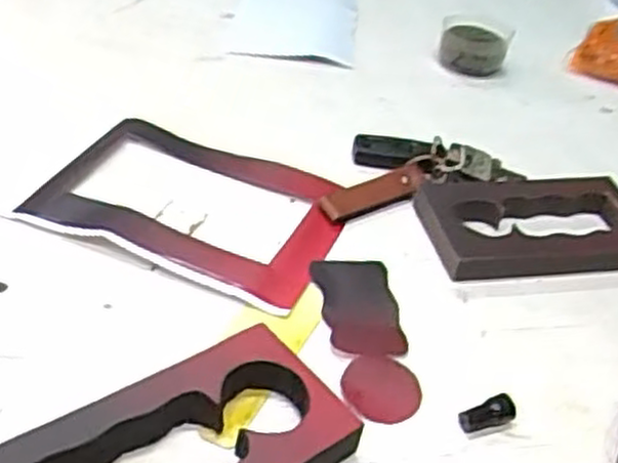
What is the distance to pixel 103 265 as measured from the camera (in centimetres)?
47.0

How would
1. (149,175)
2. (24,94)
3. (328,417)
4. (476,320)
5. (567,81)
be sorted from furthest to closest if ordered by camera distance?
(567,81) → (24,94) → (149,175) → (476,320) → (328,417)

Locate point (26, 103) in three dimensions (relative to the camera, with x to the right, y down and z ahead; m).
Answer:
(-0.223, -0.100, 0.622)

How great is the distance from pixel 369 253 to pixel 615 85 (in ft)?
1.157

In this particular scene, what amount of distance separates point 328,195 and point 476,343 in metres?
0.142

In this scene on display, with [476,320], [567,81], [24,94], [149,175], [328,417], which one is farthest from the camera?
[567,81]

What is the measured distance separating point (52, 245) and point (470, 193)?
274mm

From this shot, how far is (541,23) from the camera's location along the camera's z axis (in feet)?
2.587

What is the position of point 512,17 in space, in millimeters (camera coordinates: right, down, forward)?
(202, -212, 792)

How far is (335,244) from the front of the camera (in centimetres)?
50.1

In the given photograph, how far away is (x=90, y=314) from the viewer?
17.31 inches

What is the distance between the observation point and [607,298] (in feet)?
1.631

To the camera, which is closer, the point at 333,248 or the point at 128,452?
the point at 128,452

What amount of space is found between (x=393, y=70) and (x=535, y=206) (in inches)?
8.24

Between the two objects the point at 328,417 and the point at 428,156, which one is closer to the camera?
the point at 328,417

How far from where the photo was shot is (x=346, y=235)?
0.510m

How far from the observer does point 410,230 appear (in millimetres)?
520

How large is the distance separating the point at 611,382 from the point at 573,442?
5.2 cm

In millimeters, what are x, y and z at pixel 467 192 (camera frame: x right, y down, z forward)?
(108, -27, 540)

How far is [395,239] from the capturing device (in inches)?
20.13

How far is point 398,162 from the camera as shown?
0.576 meters

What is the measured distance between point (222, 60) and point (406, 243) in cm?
28.0
